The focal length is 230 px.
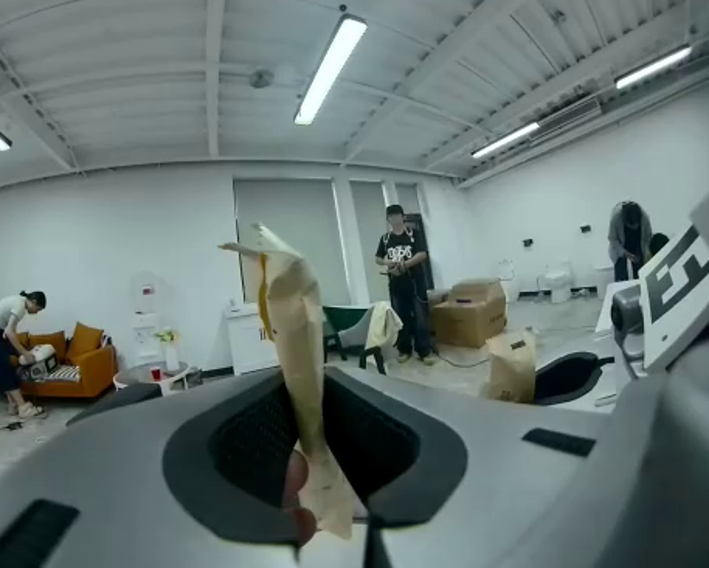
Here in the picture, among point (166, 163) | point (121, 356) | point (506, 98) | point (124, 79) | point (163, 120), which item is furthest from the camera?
point (506, 98)

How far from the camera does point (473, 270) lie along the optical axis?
506.6 centimetres

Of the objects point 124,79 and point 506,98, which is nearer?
point 124,79

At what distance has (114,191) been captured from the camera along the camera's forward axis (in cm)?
176.2

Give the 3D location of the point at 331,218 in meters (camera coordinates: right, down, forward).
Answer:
(-0.343, -1.010, 3.470)

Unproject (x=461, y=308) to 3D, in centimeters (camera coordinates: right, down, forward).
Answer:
(124.0, 29.3, 268.1)

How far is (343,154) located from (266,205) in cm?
142.7

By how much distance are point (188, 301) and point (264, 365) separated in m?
1.161

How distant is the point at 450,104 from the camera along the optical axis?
243.1cm

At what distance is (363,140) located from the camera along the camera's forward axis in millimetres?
2792

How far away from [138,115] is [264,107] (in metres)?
1.354

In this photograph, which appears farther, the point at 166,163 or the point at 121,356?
the point at 166,163

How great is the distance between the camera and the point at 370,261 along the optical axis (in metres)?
3.728

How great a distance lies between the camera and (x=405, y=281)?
242.0cm

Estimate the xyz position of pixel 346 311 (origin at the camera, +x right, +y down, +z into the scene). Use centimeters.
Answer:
(-8.6, 31.4, 270.5)

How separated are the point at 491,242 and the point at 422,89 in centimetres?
378.0

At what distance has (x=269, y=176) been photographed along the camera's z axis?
9.392ft

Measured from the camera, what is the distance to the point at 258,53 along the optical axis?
123.7 cm

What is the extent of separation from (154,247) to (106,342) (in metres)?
1.260

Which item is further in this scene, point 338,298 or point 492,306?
point 338,298

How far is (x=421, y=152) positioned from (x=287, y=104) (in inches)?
103.75

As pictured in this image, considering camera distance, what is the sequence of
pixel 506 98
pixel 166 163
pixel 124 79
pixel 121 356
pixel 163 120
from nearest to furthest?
pixel 124 79, pixel 163 120, pixel 121 356, pixel 166 163, pixel 506 98

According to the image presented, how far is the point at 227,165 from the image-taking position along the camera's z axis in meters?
2.537
